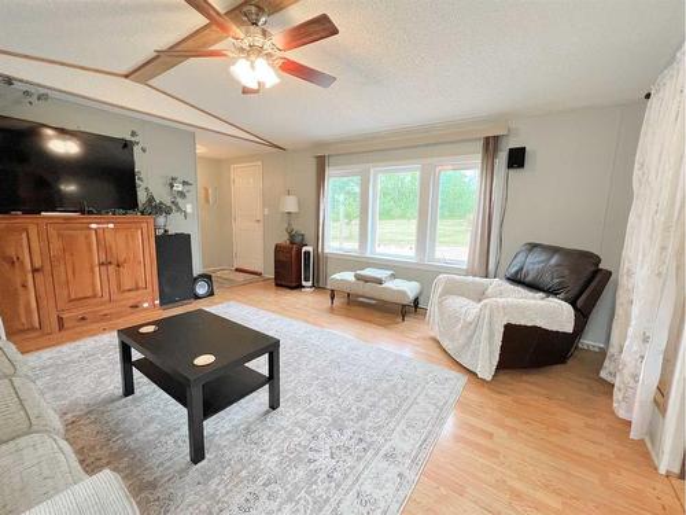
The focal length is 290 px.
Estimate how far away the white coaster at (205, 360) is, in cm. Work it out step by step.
Endpoints: (193, 362), (215, 357)
Physical span ≈ 12.0 cm
Span in pixels = √((215 - 193)² + (362 - 357)²) = 23 px
Distance = focal length × physical span / span in pixels = 290 × 12.0 / 23 = 151.3 cm
